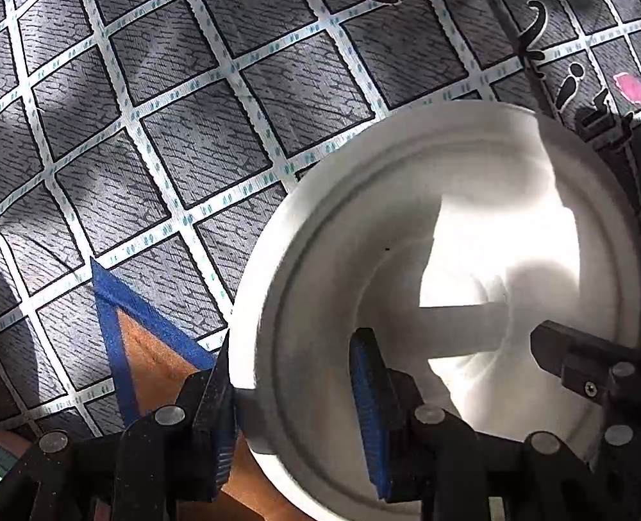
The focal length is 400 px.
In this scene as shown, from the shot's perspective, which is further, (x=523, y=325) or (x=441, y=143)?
(x=523, y=325)

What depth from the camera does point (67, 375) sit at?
0.14 meters

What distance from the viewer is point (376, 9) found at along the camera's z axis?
0.13 meters

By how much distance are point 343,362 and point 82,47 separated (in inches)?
6.12

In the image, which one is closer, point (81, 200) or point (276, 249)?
point (276, 249)

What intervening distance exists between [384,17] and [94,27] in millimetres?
118

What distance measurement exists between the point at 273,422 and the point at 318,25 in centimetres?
13.5

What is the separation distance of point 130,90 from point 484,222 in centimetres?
13.3

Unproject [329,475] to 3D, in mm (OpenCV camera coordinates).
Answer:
(3, 62, 102)

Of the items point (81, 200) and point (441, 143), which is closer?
point (441, 143)

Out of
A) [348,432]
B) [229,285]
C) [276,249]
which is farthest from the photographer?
[229,285]

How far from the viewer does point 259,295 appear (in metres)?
0.09

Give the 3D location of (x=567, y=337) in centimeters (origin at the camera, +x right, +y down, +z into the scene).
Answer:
(7.9, 2.5, 10.7)

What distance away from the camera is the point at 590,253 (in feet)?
0.34

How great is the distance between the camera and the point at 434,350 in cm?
12.7

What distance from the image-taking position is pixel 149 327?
0.14 m

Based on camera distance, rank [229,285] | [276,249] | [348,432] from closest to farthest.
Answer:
1. [276,249]
2. [348,432]
3. [229,285]

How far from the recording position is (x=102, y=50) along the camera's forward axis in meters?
0.12

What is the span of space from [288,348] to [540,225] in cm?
8.4

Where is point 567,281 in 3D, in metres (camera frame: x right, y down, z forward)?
(0.082, 0.008, 0.113)

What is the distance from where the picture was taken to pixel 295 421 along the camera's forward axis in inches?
3.92

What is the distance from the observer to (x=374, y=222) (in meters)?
0.10

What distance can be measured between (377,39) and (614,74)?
130 millimetres
